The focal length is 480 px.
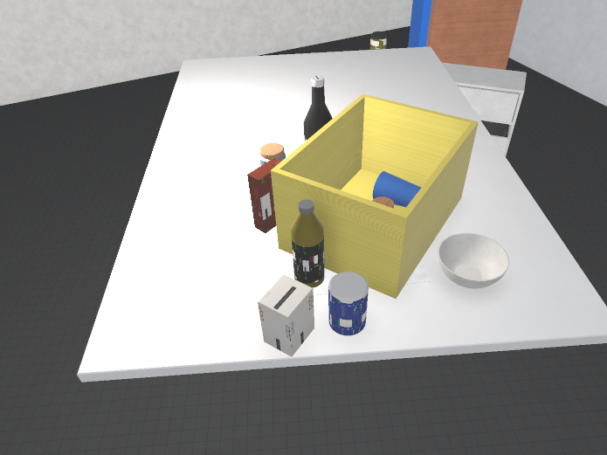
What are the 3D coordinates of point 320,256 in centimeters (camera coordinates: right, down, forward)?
(3.4, 5.9, 98.0)

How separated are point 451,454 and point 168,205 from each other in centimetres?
120.0

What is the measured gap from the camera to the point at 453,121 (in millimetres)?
1119

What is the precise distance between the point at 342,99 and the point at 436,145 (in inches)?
23.43

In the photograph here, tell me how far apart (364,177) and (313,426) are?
90.1cm

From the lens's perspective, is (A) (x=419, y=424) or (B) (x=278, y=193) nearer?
(B) (x=278, y=193)

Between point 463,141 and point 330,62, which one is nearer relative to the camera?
point 463,141

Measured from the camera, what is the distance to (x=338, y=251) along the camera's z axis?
3.313 ft

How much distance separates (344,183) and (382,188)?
14.0cm

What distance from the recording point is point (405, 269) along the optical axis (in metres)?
0.981

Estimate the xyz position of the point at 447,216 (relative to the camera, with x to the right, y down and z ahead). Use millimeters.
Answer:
(353, -28, 1168)

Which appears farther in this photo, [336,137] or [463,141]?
[336,137]

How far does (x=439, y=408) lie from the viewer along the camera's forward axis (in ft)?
5.515

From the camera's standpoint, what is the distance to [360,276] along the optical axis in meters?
0.899

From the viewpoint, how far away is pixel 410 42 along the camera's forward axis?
102.64 inches

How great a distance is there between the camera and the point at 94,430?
1678 mm

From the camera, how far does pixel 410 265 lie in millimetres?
1004
